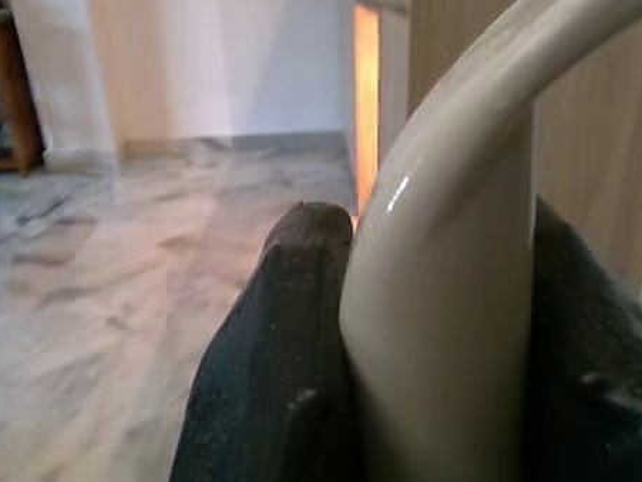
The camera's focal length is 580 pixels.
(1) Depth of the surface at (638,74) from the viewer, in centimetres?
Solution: Its depth is about 86.7 cm.
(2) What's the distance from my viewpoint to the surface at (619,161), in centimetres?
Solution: I'd say 92.8 cm.
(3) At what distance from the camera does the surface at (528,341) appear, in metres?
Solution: About 0.063 m.
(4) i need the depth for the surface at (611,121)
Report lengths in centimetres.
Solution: 89.9 cm.
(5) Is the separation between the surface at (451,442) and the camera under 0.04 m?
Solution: no
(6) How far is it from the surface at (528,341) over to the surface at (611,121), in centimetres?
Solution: Around 96.7 cm.
